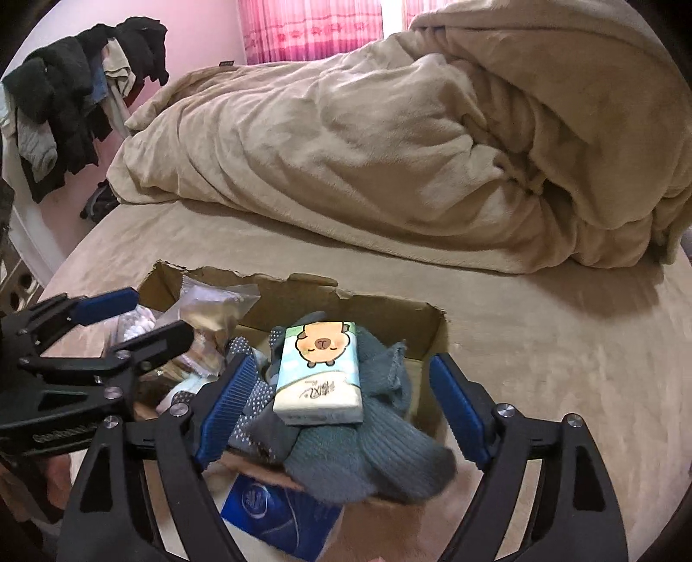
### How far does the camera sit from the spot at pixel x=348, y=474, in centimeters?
Somewhere near 10.6 cm.

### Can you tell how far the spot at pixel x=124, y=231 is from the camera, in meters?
About 0.397 m from the camera.

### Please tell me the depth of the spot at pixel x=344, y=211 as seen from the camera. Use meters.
I'd say 0.290 m.

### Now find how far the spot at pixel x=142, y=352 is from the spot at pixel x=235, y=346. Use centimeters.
About 8.8 cm apart.

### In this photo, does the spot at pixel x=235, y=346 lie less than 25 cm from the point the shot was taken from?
yes

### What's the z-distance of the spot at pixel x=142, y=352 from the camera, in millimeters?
96 mm, roughly.

